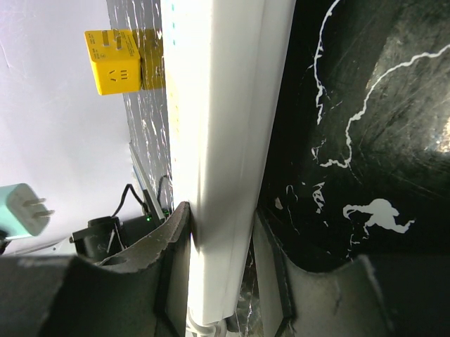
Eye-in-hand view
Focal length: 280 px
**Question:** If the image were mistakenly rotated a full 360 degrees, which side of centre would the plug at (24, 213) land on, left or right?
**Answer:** left

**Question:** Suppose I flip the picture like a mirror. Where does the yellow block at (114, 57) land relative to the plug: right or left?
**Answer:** left

